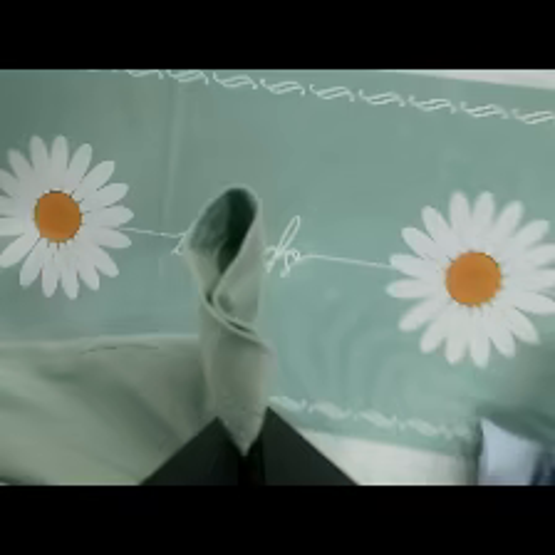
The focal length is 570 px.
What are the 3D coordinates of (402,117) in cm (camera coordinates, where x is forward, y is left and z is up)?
(39.4, -11.2, 13.3)

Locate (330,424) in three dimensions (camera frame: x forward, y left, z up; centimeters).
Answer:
(43.2, -6.9, -8.8)

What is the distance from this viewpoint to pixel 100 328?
43.9cm

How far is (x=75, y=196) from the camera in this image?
42.9 cm

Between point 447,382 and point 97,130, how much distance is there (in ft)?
1.038

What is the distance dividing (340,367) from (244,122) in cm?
19.2

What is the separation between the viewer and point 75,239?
1.419 feet

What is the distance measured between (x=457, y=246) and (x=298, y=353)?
0.445 ft

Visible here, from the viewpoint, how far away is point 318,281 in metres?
0.415

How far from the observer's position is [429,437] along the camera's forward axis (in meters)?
0.423

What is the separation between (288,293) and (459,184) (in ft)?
0.461

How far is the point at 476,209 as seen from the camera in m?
0.395

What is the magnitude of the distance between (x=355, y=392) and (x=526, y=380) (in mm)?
120

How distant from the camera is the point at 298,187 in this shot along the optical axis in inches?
16.06

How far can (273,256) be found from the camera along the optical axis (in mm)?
416

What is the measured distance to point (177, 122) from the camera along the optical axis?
1.356 feet

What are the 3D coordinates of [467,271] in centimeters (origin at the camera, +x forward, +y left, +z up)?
(40.1, -16.0, 2.7)

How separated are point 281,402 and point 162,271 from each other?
0.135 metres
